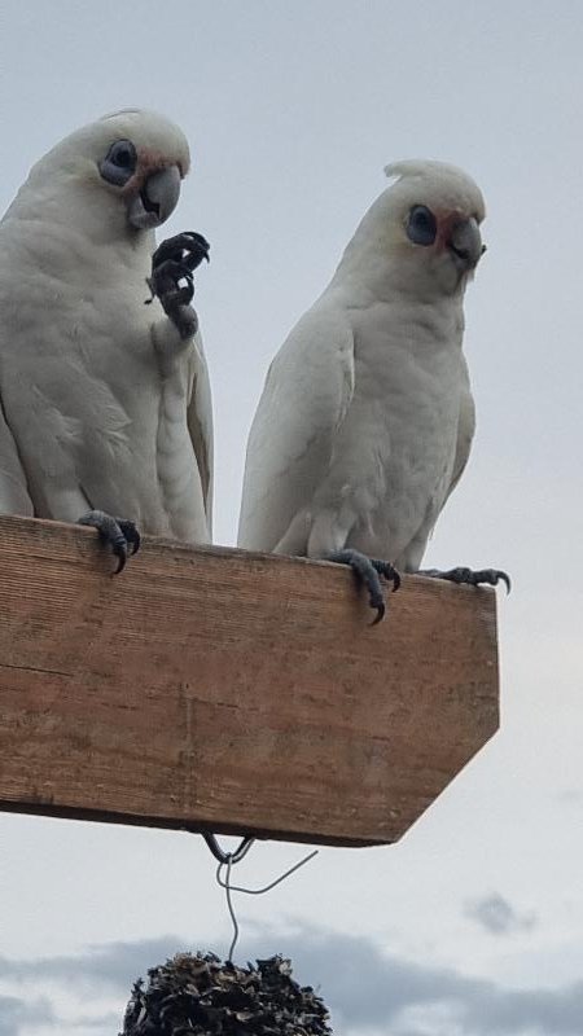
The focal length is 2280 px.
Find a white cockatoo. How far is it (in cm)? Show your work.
Position in the image: (375, 390)
Edges: (328, 557), (437, 165)
Apparent size = sqrt((437 - 328)**2 + (557 - 165)**2) = 407 px
True size ~ 24.0 cm
Distance = focal length * true size / apparent size = 2280 * 24.0 / 407 = 134.4 cm
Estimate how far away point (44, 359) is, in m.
1.189
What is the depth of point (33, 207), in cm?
124.0
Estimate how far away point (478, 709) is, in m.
0.916
